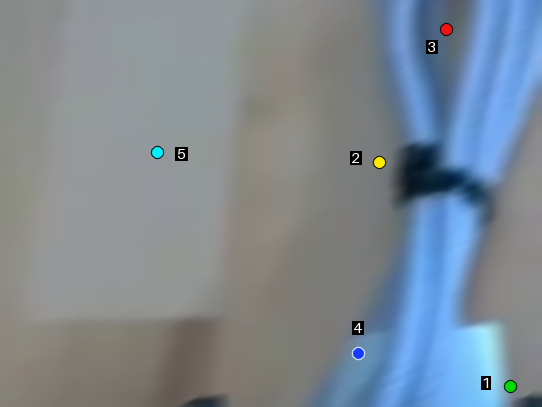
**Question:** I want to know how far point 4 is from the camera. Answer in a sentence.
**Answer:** The image puts point 4 at a depth of 10.5cm.

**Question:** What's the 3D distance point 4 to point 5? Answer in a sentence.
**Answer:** Point 4 and point 5 sit about 6.7cm from each other.

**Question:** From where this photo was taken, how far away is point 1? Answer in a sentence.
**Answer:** From the viewpoint of this photo, point 1 is 11.2cm away.

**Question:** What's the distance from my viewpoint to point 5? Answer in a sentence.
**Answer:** The range from the camera to point 5 is 15.4cm.

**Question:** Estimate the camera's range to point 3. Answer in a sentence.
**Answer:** From the lens, point 3 is about 12.9cm away.

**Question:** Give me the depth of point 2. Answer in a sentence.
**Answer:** The scene depth at point 2 is 13.4cm.

